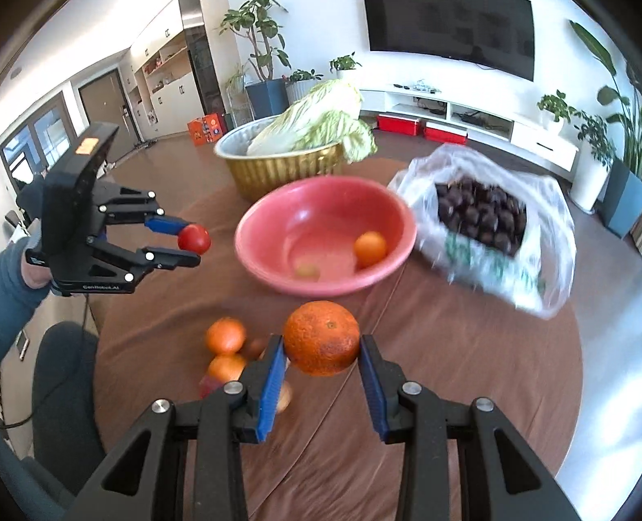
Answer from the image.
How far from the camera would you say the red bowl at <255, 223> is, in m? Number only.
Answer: 0.289
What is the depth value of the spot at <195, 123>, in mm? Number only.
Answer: 2303
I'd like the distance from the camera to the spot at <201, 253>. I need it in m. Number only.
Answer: 0.214
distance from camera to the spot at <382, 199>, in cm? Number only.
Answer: 29.4
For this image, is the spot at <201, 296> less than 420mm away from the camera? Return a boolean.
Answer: true
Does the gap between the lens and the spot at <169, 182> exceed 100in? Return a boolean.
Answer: false
